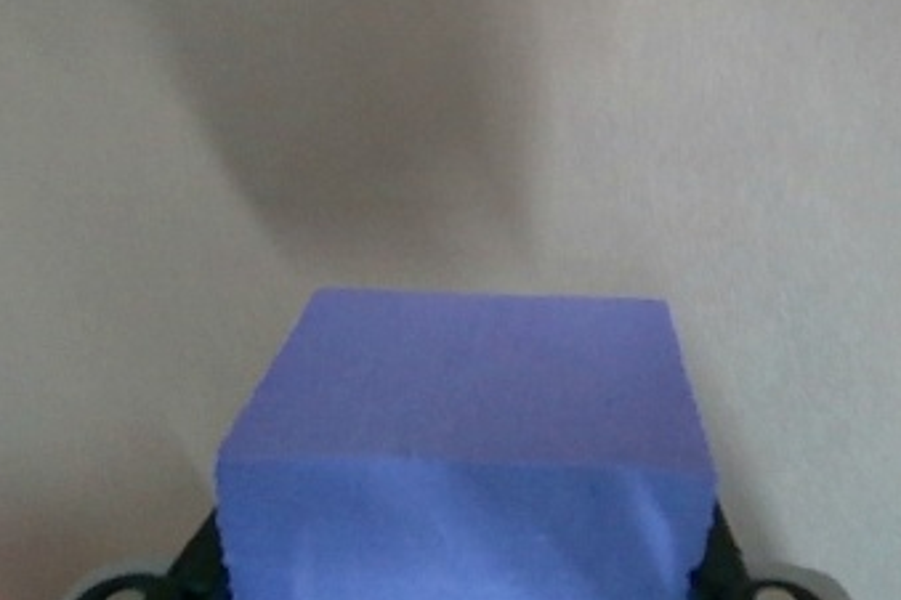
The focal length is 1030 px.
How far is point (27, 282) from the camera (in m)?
0.257
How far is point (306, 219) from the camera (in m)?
0.252
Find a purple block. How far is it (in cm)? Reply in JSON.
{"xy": [469, 476], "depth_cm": 11.9}
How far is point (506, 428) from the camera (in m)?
0.127
